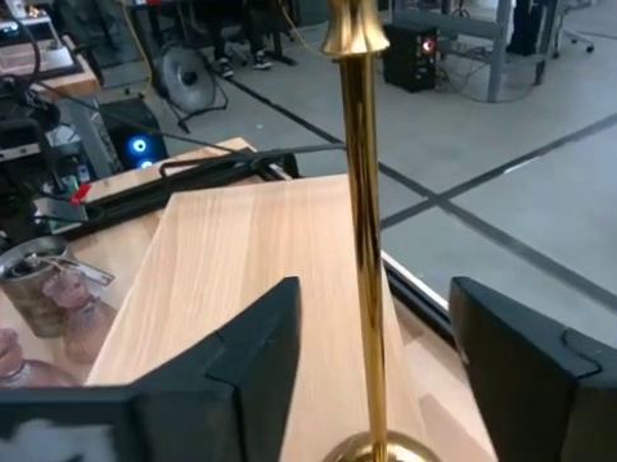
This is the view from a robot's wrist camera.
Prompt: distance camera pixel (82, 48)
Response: That's 164 centimetres.

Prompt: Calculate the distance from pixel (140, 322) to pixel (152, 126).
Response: My estimate is 195 centimetres.

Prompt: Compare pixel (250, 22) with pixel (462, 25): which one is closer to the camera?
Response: Pixel (462, 25) is the nearer one.

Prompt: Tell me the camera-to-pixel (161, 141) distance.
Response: Roughly 216 centimetres from the viewpoint.

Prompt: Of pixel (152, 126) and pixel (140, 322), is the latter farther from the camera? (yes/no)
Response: No.

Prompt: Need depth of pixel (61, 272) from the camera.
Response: Estimated at 45 centimetres.

